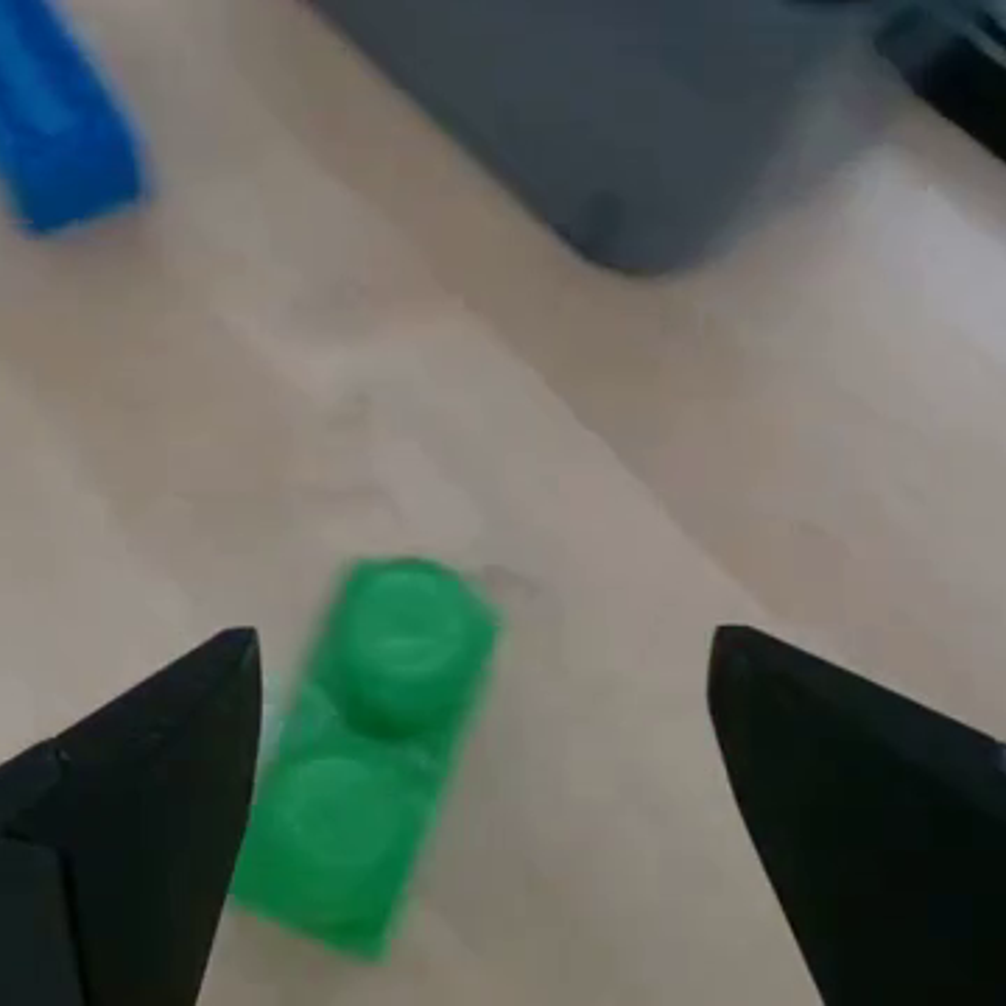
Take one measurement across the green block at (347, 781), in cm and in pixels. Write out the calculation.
Real size ≈ 6.1 cm
Edges: (294, 929), (428, 558)
Size in the image = sqrt((428 - 294)^2 + (929 - 558)^2) = 394 px
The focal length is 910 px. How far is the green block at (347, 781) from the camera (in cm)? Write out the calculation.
Distance = focal length * real size / size in the image = 910 * 6.1 / 394 = 14.1 cm
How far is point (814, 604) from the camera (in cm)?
19.3
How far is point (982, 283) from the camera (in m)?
0.235
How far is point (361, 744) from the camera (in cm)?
14.4
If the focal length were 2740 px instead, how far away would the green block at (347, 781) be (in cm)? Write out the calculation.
Distance = focal length * real size / size in the image = 2740 * 6.1 / 394 = 42.4 cm
